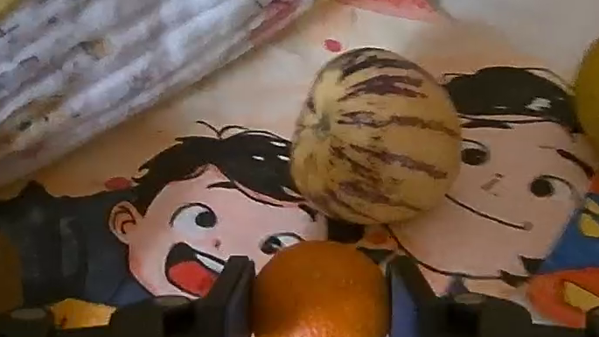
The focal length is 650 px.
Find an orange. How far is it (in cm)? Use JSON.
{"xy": [321, 312], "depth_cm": 13.4}
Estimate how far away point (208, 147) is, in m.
0.226
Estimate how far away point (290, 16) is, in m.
0.238
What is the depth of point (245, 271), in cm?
13.2
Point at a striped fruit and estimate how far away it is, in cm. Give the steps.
Position in the image: (374, 145)
Edge pixels: (343, 220), (413, 62)
Size in pixels = √((413 - 343)² + (220 - 62)²) = 173 px
Actual size ≈ 5.0 cm
Depth = focal length × actual size / size in pixels = 650 × 5.0 / 173 = 18.8 cm
